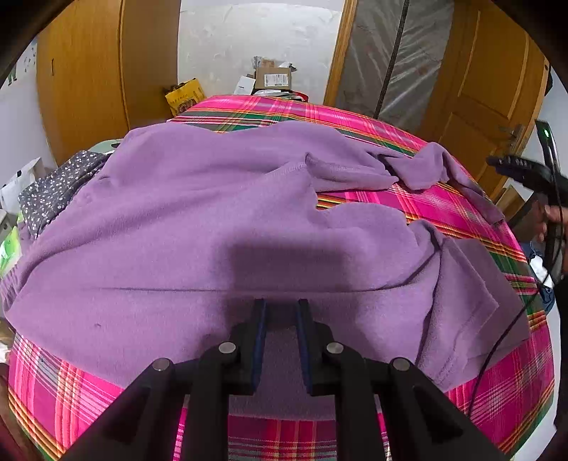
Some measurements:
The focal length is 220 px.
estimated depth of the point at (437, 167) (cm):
26.0
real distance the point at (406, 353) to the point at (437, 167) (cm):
29.3
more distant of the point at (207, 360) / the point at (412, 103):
point at (412, 103)
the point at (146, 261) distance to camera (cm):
12.8
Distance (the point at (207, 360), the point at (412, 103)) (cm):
192.0
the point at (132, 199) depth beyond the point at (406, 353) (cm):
3.9
